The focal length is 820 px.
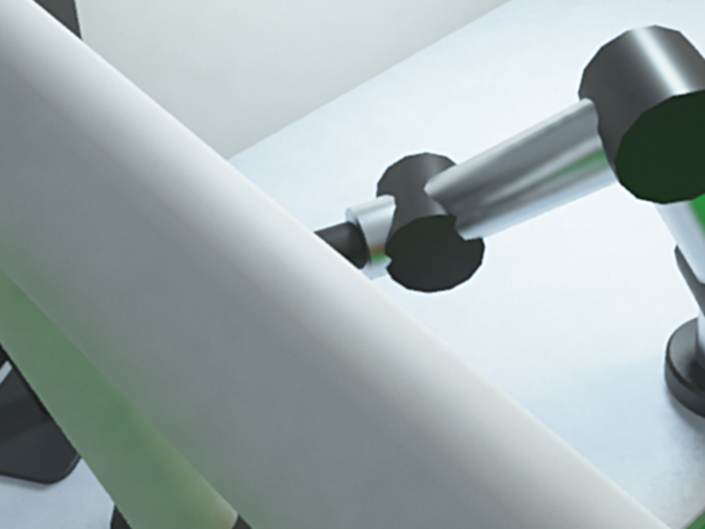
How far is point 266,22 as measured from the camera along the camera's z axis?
123.2 cm

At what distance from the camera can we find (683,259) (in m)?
0.746

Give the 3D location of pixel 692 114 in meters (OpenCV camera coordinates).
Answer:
(0.225, -0.099, 0.560)

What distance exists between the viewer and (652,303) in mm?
902

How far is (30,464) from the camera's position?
34.31 inches

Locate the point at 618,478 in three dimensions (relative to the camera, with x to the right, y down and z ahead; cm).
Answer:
(23.9, 19.3, 74.9)

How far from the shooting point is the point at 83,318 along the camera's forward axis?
248mm

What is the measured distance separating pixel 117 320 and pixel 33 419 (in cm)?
76.1

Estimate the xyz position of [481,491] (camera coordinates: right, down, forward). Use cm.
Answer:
(3.3, 5.8, 20.8)

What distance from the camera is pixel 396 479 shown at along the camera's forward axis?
0.210 metres

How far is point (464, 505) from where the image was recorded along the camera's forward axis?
0.206m

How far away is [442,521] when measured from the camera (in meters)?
0.205

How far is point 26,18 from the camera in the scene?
29.3 centimetres
